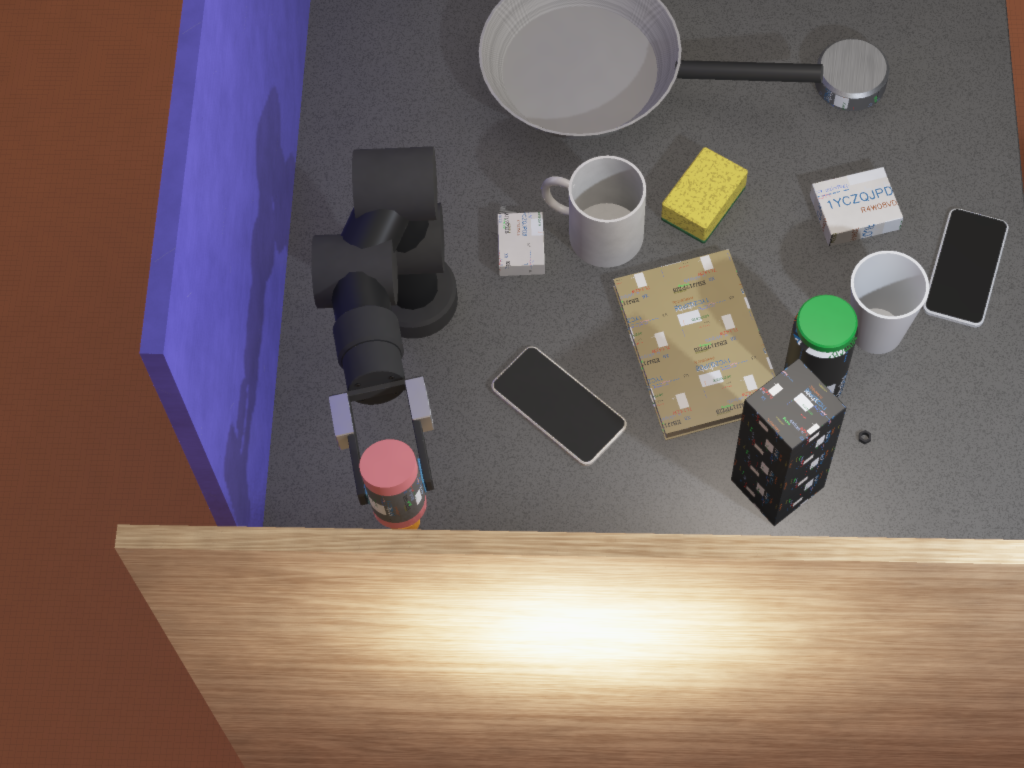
Estimate depth: the point at x=427, y=235. I need it in m. Just the number. Answer: 2.12
Please tell me the depth of the bottle seen at x=393, y=484 as seen from the camera. I need it in m. Just the number. Answer: 1.85
Pick the farther one: the point at x=215, y=352 or the pan seen at x=597, y=63. Answer: pan seen at x=597, y=63
